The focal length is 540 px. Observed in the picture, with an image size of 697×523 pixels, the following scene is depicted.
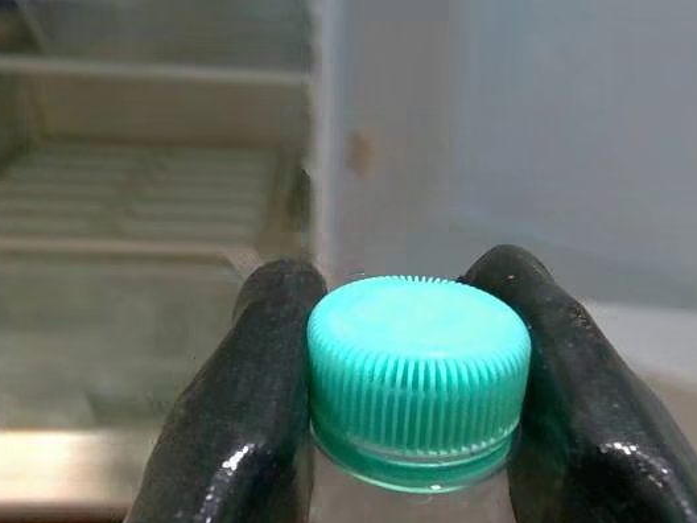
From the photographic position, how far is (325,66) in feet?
0.569

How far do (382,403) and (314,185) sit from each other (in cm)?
14.8

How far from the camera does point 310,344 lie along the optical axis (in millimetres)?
70

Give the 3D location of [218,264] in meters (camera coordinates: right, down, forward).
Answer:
(-0.126, 0.003, 0.514)

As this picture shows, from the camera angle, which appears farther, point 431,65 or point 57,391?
point 57,391

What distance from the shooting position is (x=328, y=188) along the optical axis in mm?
199

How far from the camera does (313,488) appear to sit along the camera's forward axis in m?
0.069

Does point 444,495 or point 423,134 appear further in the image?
point 423,134

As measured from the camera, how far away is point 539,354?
0.068 meters

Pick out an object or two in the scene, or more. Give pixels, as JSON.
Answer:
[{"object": "clear bottle", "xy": [411, 519]}]

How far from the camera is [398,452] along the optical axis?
6.4 centimetres

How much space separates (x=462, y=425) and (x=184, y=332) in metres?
0.542

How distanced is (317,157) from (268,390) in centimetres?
14.2

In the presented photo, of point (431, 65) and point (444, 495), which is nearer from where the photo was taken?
point (444, 495)

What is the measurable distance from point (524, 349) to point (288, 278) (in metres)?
0.036

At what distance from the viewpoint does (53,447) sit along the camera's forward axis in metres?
0.623

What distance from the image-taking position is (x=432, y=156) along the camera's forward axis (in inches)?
9.99

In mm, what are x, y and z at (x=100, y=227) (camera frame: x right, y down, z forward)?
(-243, -33, 524)
